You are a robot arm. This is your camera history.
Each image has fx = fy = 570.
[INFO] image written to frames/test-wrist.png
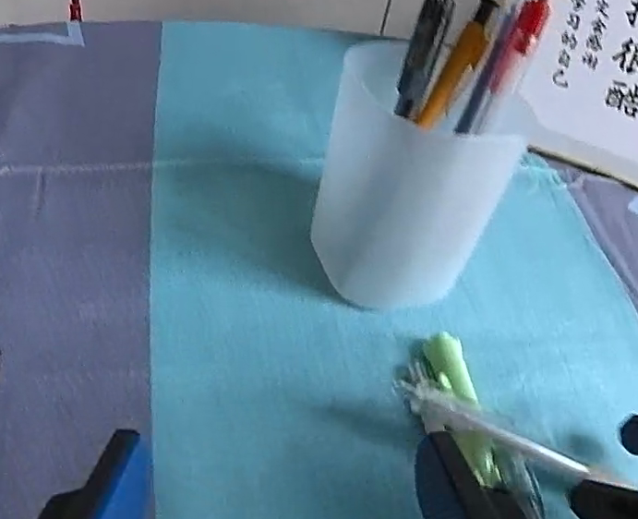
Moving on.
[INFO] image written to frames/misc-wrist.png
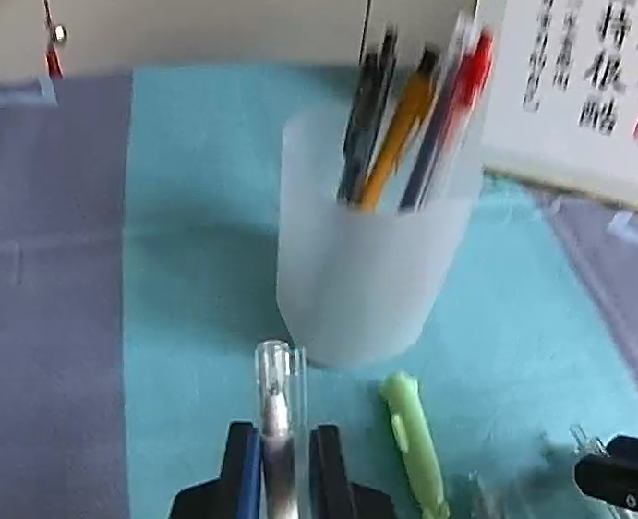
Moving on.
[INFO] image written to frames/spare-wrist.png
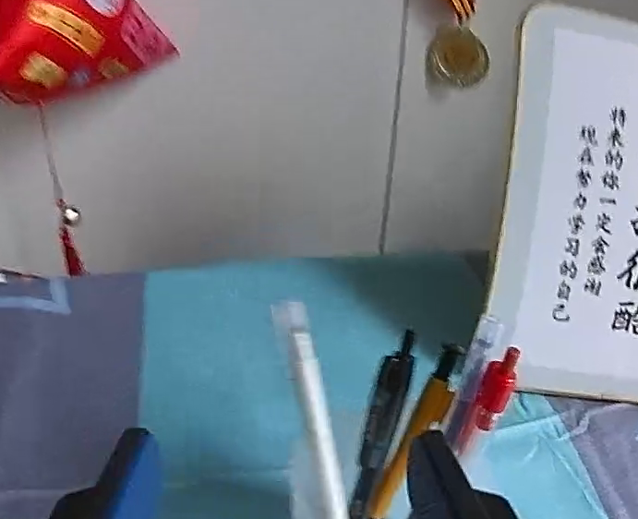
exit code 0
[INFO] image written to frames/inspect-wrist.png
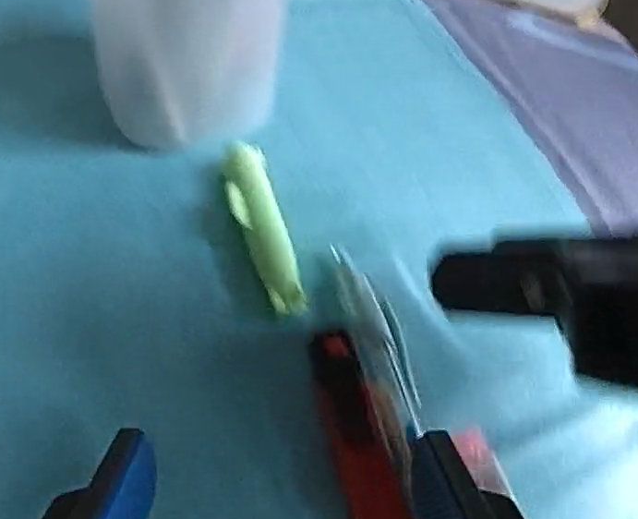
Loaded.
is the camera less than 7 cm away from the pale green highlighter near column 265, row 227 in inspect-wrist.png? No.
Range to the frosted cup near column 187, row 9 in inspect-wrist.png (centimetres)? The z-distance from the camera to the frosted cup near column 187, row 9 in inspect-wrist.png is 15.8 cm.
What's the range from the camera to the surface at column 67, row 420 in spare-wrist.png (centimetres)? Relative to the camera, the surface at column 67, row 420 in spare-wrist.png sits at a depth of 30.4 cm.
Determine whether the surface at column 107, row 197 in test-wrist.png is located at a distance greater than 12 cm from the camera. Yes.
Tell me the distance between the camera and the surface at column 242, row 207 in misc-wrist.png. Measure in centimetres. The surface at column 242, row 207 in misc-wrist.png is at a depth of 31.7 cm.
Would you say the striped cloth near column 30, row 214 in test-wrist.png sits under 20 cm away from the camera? No.
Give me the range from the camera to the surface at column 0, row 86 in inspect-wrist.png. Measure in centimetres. The z-distance from the camera to the surface at column 0, row 86 in inspect-wrist.png is 21.7 cm.
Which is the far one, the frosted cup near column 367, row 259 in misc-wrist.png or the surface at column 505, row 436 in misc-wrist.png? Given the frosted cup near column 367, row 259 in misc-wrist.png and the surface at column 505, row 436 in misc-wrist.png, the farther one from the lens is the surface at column 505, row 436 in misc-wrist.png.
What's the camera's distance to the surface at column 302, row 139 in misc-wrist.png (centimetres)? From the lens, the surface at column 302, row 139 in misc-wrist.png is about 21.2 cm away.
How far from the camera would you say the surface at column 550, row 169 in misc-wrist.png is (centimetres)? The depth at the surface at column 550, row 169 in misc-wrist.png is 36.0 cm.
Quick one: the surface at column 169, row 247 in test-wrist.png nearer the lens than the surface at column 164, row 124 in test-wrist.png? Yes.
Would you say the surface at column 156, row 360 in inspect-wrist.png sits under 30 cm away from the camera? Yes.
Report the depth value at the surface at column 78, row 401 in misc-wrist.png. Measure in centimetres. The surface at column 78, row 401 in misc-wrist.png appears at a camera distance of 22.3 cm.
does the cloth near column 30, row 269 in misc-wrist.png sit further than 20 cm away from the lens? Yes.
